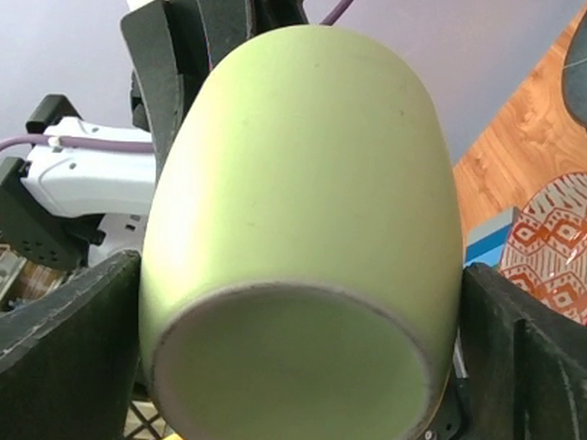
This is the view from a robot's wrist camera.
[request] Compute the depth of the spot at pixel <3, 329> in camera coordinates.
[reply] Roughly 100 mm from the viewpoint.
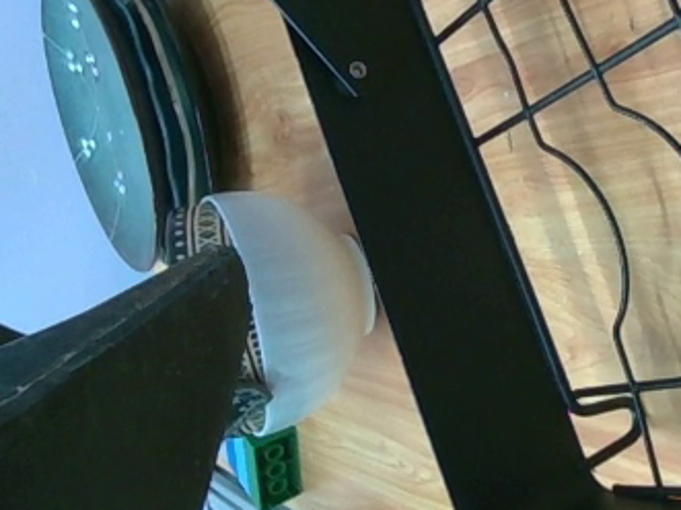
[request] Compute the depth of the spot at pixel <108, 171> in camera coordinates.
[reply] Roughly 705 mm from the viewpoint.
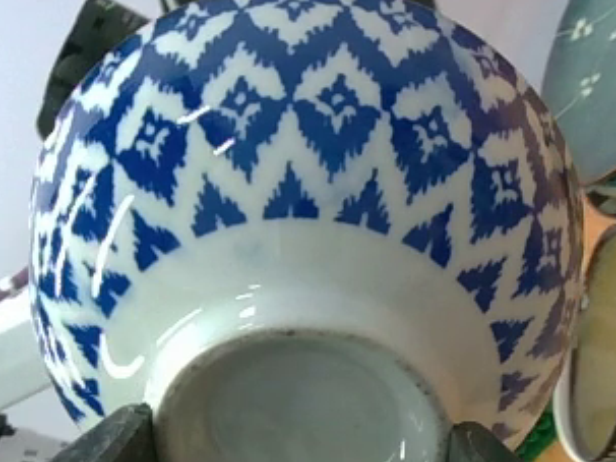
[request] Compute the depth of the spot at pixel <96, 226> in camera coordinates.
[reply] Roughly 146 mm from the viewpoint.
